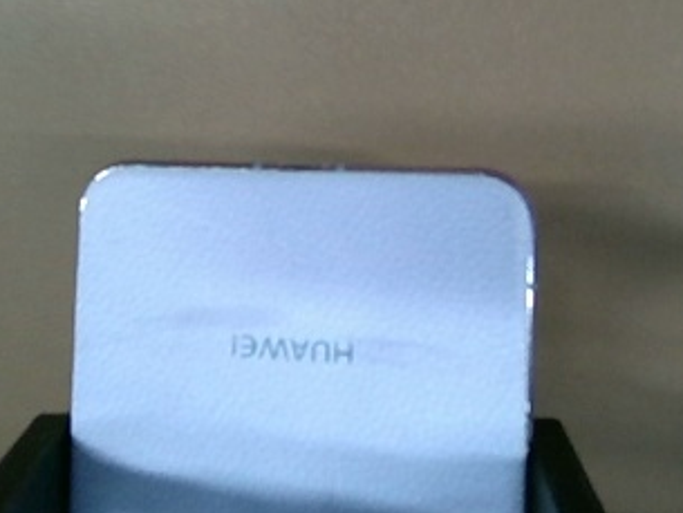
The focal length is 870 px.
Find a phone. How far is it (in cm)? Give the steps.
Pixel: (301, 413)
Endpoints: (73, 415), (528, 427)
Apparent size = √((528 - 73)² + (427 - 415)²) = 455 px
True size ≈ 7.1 cm
Distance from the camera = focal length · true size / apparent size = 870 · 7.1 / 455 = 13.6 cm
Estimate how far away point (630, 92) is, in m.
0.176
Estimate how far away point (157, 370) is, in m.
0.136
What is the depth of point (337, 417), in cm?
13.2
